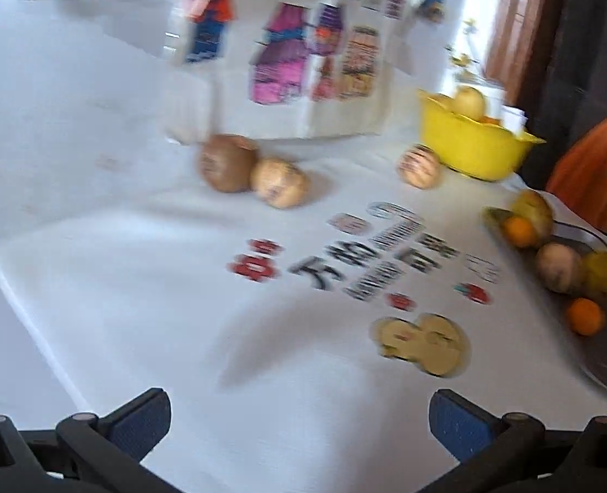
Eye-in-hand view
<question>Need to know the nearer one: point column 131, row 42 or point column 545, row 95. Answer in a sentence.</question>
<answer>The nearer one is point column 131, row 42.</answer>
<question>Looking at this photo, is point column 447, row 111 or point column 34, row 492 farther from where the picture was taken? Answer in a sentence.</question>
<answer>Point column 447, row 111 is deeper.</answer>
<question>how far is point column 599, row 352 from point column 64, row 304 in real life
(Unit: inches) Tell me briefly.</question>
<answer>Estimated: 16.2 inches.</answer>
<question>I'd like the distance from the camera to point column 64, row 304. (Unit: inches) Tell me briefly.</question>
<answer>Estimated at 8.4 inches.</answer>
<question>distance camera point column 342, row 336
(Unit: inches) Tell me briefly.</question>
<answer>Depth: 9.5 inches.</answer>
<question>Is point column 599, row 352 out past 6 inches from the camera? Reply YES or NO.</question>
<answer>YES.</answer>
